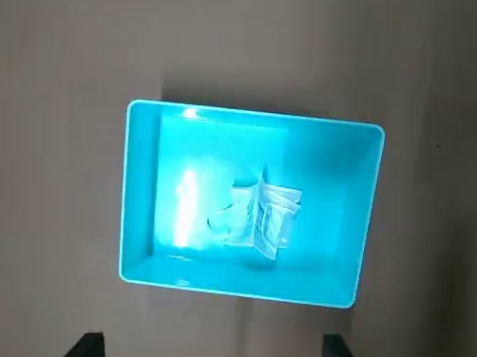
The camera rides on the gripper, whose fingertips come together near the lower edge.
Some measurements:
Q1. Could you estimate how far the used mask at column 257, row 220 is from the camera?
A1. I'd estimate 57.5 centimetres.

Q2. Does the used mask at column 257, row 220 lie on the left-hand or right-hand side of the gripper?
A2. Right, as far as I can tell.

Q3. Suppose you drive the end effector forward by 24 centimetres. Would you still come up short of the blue box at column 234, row 283? True or false?
A3. True.

